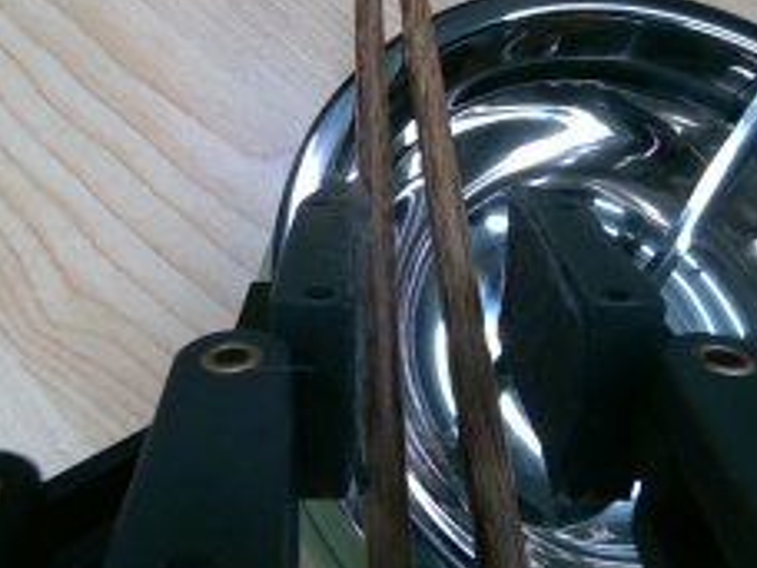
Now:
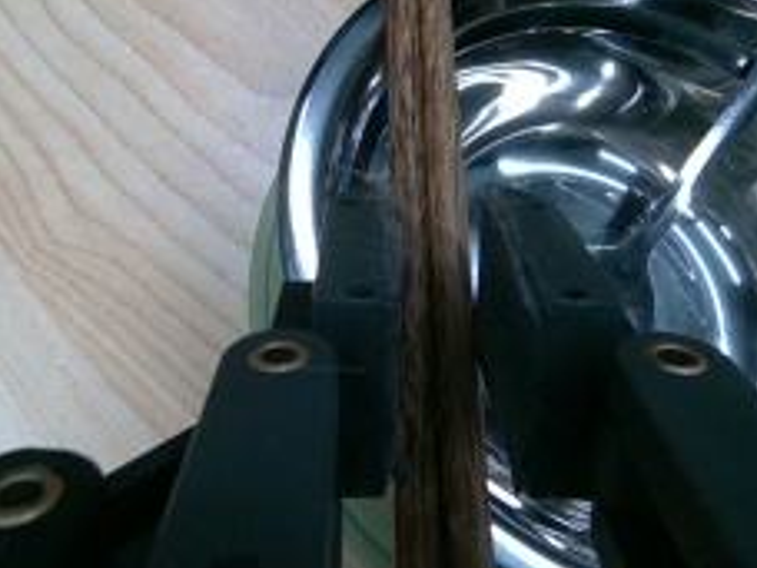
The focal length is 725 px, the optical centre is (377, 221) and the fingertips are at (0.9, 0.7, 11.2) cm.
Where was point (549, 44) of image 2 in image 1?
[542, 97]
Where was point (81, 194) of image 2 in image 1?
[75, 272]
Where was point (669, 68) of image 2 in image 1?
[661, 118]
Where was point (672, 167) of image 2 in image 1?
[669, 216]
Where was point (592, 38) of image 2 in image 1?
[585, 90]
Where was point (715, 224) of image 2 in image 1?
[714, 270]
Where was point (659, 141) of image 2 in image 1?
[654, 191]
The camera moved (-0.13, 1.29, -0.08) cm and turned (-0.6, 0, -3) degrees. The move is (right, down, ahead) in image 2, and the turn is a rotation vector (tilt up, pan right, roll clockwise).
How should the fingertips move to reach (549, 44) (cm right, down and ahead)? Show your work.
Same point in image 1: (542, 97)
Lens distortion: small
Without the rotation = (542, 97) rotated by (0.6, 0, 3) degrees = (549, 98)
Disparity in y = 98 − 44 = 54 px
Pixels from centre = 98 − 221 = -123 px
Depth = (focal length × move down − pixels from centre × move ahead) ÷ disparity = (725 × 1.29 − (-123) × (-0.08)) ÷ 54 = (935.25 − 9.84) ÷ 54 = 925.41 ÷ 54 = 17.1 cm
Right of the camera = (x − centre x) × depth ÷ focal length = (549 − 377) × 17.1 ÷ 725 = 4.1 cm
Down from the camera = (y − centre y) × depth ÷ focal length = (44 − 221) × 17.1 ÷ 725 = -4.2 cm
From the fingertips = (right, down, depth) − fingertips = (4.1, -4.2, 17.1) − (0.9, 0.7, 11.2) = (3.2, -4.9, 5.9) cm
Is that point where the fingertips would close? no
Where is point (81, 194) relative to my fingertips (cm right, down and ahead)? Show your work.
Same point in image 1: (75, 272)
Lens distortion: small
Without the rotation = (75, 272) rotated by (0.6, 0, 3) degrees = (73, 249)
Disparity in y = 249 − 194 = 55 px
Pixels from centre = 249 − 221 = 28 px
Depth = (focal length × move down − pixels from centre × move ahead) ÷ disparity = (725 × 1.29 − 28 × (-0.08)) ÷ 55 = (935.25 − (-2.24)) ÷ 55 = 937.49 ÷ 55 = 17.0 cm
Right of the camera = (x − centre x) × depth ÷ focal length = (81 − 377) × 17.0 ÷ 725 = -6.9 cm
Down from the camera = (y − centre y) × depth ÷ focal length = (194 − 221) × 17.0 ÷ 725 = -0.6 cm
From the fingertips = (right, down, depth) − fingertips = (-6.9, -0.6, 17.0) − (0.9, 0.7, 11.2) = (-7.8, -1.3, 5.8) cm
Is that point where the fingertips would close? no
